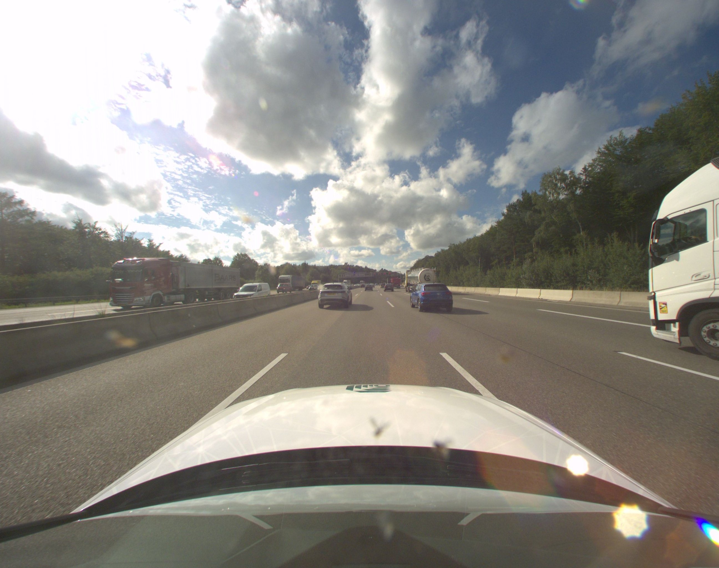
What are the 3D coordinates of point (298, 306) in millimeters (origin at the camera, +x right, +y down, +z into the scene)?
(-4684, 1702, 18968)

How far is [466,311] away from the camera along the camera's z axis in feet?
44.3

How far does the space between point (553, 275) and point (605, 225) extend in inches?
625

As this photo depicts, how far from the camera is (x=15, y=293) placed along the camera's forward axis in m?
26.0

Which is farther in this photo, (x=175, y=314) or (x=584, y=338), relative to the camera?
(x=175, y=314)

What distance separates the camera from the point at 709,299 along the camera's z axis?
16.8 ft

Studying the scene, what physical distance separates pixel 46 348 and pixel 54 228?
232 ft

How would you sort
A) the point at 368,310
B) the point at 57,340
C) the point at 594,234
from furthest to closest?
the point at 594,234
the point at 368,310
the point at 57,340

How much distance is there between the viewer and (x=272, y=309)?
56.1 ft

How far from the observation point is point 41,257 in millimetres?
48120

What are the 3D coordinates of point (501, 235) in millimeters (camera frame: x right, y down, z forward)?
(38457, -12989, 75678)

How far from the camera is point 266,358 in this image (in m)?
5.61

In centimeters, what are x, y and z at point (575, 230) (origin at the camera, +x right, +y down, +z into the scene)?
(3828, -920, 4880)

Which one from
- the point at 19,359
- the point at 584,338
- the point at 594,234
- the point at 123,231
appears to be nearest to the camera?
the point at 19,359

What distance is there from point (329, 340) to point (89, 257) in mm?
66862

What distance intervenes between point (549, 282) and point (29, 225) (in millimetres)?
91039

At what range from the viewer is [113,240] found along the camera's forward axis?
55.9 metres

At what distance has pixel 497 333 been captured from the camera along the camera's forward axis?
8036 mm

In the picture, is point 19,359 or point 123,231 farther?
point 123,231

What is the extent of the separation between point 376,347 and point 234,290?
1190 inches

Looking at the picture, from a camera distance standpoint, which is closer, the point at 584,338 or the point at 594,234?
the point at 584,338

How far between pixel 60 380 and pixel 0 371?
1.09 m

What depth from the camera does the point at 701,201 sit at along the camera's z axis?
203 inches
